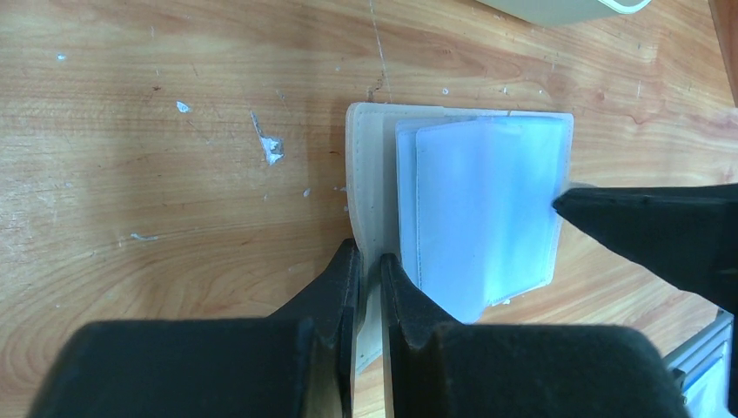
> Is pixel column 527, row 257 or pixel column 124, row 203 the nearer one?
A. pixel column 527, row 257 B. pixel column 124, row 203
B. pixel column 124, row 203
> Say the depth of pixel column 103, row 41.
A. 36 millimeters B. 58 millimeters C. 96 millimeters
C. 96 millimeters
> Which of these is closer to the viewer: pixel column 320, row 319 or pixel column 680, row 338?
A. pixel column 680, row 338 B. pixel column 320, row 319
B. pixel column 320, row 319
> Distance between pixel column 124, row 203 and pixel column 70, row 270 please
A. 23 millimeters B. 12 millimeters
A. 23 millimeters
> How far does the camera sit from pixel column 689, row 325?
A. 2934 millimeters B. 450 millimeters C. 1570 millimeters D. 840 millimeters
B. 450 millimeters
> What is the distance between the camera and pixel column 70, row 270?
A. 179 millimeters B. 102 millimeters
B. 102 millimeters
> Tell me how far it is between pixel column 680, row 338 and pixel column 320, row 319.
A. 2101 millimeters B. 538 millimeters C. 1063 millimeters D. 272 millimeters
B. 538 millimeters
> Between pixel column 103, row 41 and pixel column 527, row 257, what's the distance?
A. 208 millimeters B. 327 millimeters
A. 208 millimeters
